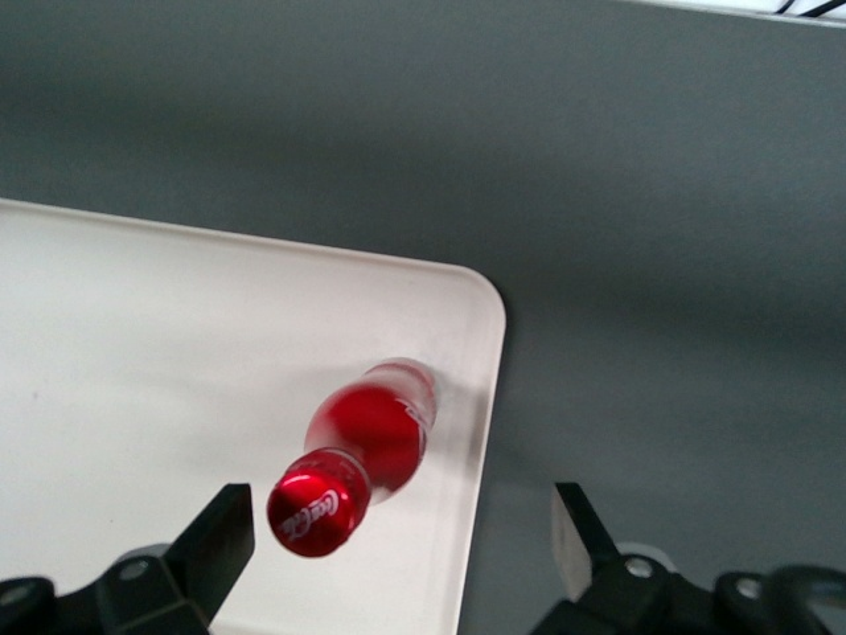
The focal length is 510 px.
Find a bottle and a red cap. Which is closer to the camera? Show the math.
Bottle: pixel (365, 437), depth ≈ 20.7 cm
Red cap: pixel (319, 502), depth ≈ 15.3 cm
Compare the depths: 15.3 < 20.7
Closer: red cap
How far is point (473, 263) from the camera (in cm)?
33.4
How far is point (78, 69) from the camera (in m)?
0.34
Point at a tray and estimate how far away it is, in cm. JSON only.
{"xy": [172, 356], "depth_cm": 34.3}
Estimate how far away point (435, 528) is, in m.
0.34
